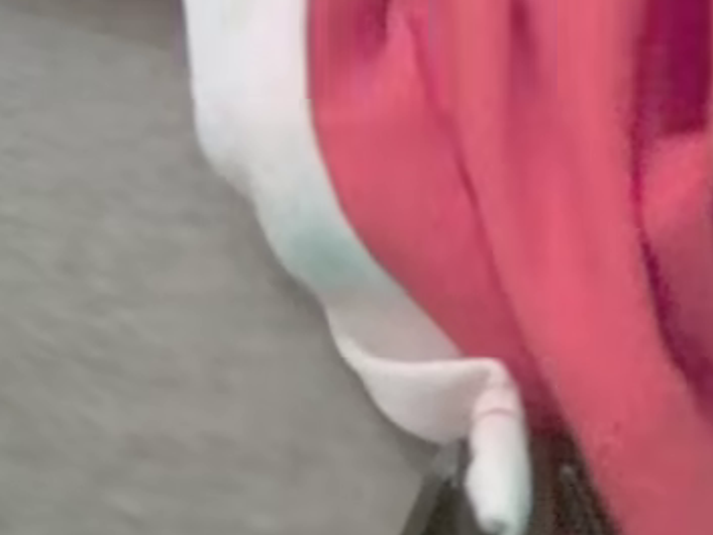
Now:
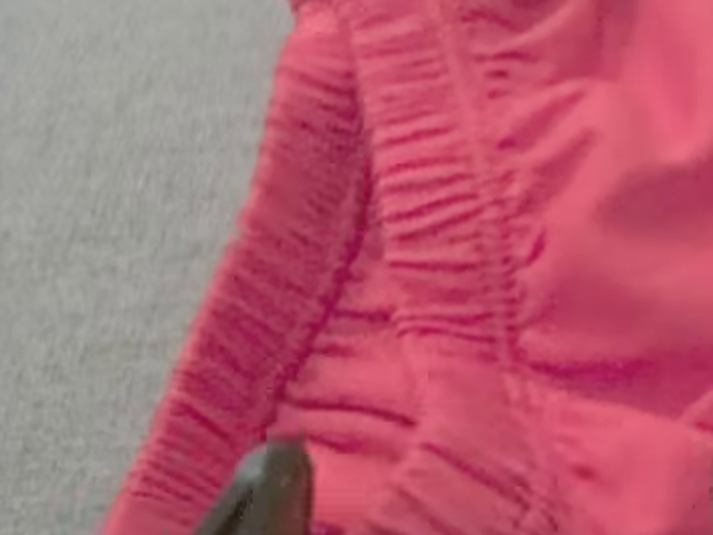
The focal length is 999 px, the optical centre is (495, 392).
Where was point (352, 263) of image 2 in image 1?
out of view
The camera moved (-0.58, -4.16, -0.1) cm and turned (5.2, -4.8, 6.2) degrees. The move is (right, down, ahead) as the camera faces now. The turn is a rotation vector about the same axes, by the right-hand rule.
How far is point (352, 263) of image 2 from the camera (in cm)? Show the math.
In image 1: out of view, so can't triangulate
Depth by eye ≈ 15.1 cm
